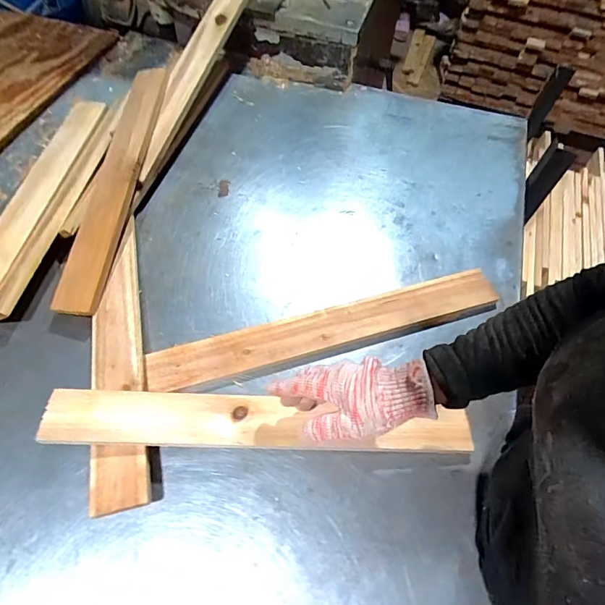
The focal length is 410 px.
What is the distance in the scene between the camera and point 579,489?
18.6 cm

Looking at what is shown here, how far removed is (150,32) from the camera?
1.196m

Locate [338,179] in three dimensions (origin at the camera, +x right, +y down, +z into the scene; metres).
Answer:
(0.065, -0.222, 0.733)

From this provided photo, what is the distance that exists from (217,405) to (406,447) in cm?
22.9

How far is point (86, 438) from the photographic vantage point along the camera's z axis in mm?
440

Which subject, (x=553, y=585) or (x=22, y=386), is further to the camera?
(x=22, y=386)

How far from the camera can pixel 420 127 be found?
812 millimetres

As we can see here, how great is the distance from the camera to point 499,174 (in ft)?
2.484

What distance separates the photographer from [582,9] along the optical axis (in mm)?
1361

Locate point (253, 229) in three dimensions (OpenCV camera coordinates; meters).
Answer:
(-0.080, -0.118, 0.662)

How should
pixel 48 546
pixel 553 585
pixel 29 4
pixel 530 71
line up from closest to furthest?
pixel 553 585 < pixel 48 546 < pixel 530 71 < pixel 29 4

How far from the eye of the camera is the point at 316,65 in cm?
88.2

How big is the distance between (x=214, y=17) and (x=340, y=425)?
2.668 feet

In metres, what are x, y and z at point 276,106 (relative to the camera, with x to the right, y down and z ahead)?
(-0.054, -0.409, 0.849)

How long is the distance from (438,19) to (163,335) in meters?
2.581

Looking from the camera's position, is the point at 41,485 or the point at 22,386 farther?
the point at 22,386

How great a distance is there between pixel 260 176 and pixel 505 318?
1.701 feet

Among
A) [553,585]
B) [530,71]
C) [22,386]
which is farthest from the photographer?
[530,71]

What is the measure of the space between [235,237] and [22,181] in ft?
1.287

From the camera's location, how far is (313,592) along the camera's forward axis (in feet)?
1.403

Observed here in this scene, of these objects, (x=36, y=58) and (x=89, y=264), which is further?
(x=36, y=58)

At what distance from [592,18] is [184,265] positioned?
64.95 inches

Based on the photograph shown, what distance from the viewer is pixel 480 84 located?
5.561 ft
